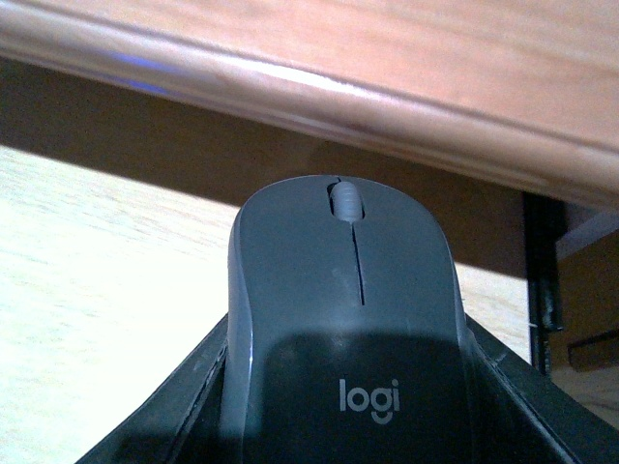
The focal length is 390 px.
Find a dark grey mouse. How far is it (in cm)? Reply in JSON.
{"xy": [349, 367], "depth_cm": 7.3}
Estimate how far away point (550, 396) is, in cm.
6.7
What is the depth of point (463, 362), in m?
0.08
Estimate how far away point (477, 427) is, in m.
0.08
